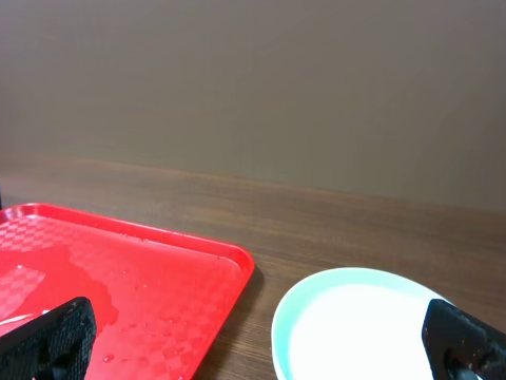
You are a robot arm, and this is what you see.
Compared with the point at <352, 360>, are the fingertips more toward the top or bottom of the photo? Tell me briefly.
The fingertips are closer to the top edge than the point at <352, 360>.
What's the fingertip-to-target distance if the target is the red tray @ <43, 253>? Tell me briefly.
Approximately 17.3 in.
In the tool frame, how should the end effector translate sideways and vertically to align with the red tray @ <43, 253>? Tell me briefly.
Move 10.9 in left and 7.3 in down.
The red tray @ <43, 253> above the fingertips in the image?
Yes.
